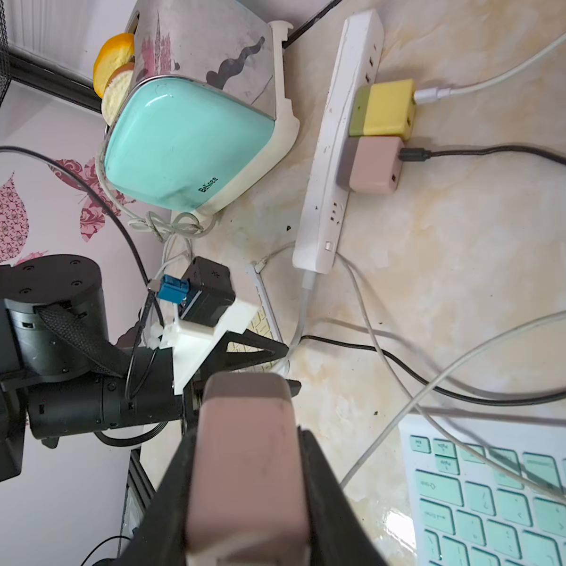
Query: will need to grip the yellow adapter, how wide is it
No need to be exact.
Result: approx. 55 millimeters
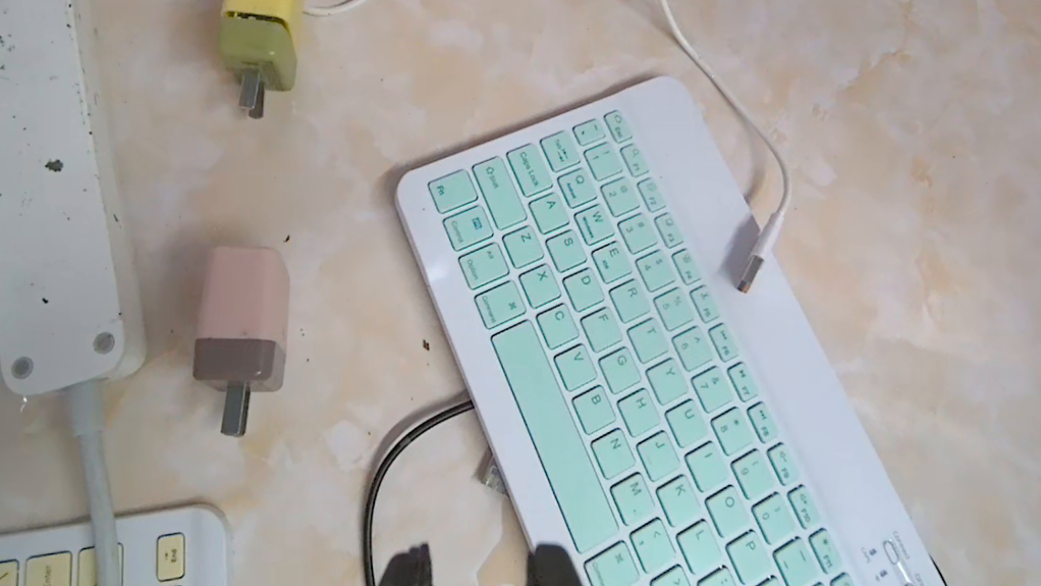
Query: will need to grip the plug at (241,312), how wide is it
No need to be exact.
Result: approx. 29 millimeters
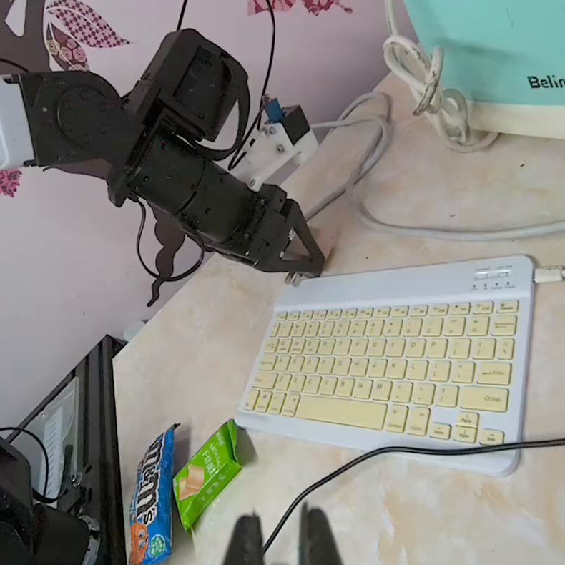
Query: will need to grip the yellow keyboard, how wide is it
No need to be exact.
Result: approx. 149 millimeters
